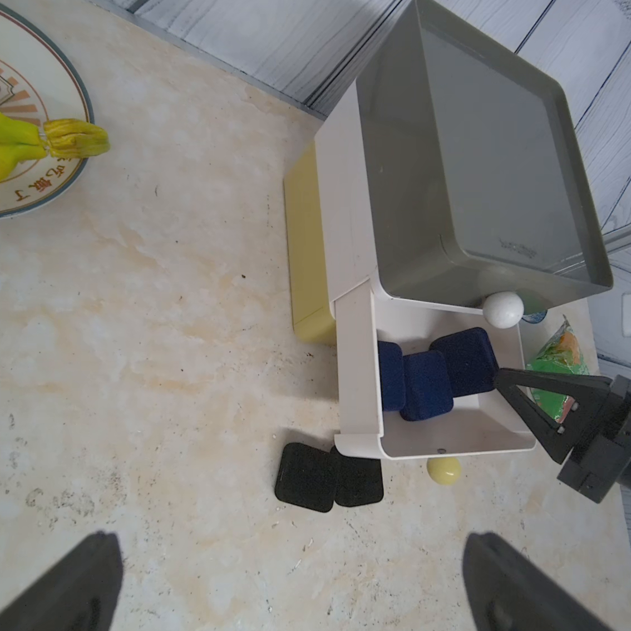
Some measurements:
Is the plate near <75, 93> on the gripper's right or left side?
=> left
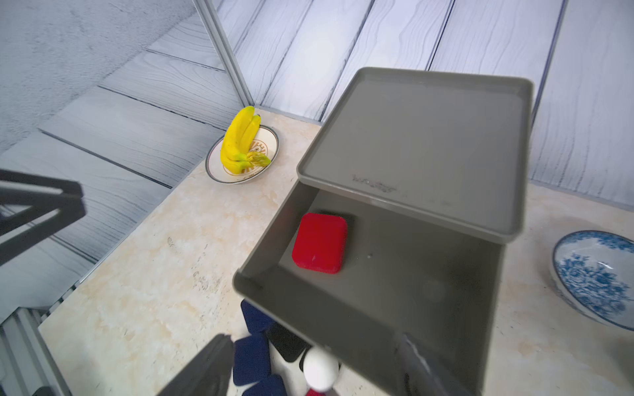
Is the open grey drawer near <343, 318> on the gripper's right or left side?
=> right
